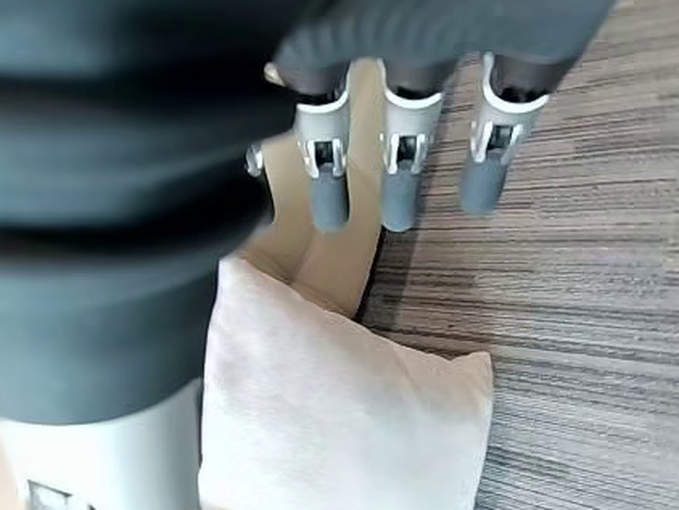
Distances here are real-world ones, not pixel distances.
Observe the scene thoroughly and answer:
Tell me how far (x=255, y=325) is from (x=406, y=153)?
314mm

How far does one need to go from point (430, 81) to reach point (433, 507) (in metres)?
0.509

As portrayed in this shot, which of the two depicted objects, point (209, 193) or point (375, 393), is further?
point (375, 393)

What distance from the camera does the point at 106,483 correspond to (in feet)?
0.227

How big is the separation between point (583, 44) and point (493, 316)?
67.2 centimetres

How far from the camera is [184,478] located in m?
0.081

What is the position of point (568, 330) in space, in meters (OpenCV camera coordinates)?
(0.295, 0.100, 0.676)

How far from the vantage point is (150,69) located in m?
0.049

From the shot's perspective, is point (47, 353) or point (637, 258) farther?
point (637, 258)

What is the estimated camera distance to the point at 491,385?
67.7 cm

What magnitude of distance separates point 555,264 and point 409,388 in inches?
12.41

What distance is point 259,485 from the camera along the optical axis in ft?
1.353

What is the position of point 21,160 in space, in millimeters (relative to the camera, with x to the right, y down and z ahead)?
(-30, -9, 47)

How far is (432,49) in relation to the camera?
8.6 centimetres

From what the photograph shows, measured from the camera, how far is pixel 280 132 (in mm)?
77

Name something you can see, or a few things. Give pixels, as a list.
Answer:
- white cushion [341, 478]

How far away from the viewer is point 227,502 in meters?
0.407

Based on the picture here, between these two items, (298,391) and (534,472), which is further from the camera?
(534,472)
